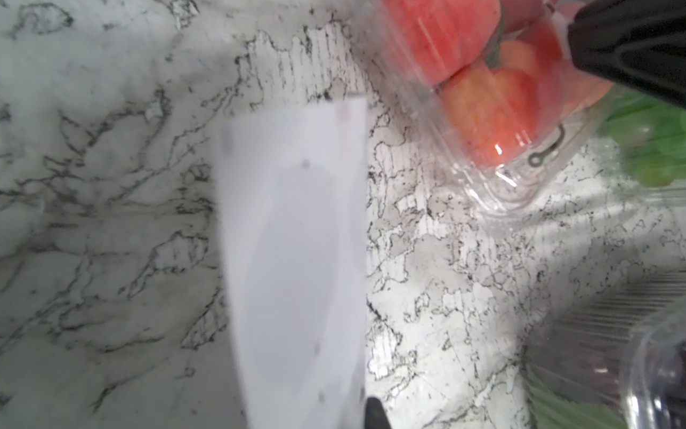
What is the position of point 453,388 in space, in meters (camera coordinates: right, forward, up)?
(0.045, 0.146, -0.066)

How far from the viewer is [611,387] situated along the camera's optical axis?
119mm

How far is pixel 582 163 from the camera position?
183 mm

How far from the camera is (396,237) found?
0.14 metres

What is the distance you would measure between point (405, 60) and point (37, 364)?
13.8cm

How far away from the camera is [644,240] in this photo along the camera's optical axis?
0.20 m

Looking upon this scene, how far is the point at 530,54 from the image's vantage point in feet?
0.39

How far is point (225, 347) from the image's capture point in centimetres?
11.4

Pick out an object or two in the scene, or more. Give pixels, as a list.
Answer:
- sheet (296, 275)

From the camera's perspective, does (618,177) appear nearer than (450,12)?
No

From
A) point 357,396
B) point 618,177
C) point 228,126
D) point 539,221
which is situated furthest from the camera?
point 618,177

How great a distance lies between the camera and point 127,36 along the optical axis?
0.355ft

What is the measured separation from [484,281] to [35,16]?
0.581 feet

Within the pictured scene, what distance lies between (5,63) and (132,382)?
91 mm

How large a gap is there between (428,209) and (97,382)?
124 millimetres

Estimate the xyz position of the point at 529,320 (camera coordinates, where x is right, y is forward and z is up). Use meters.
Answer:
(0.084, 0.164, -0.045)

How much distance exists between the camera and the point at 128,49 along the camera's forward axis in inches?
4.25
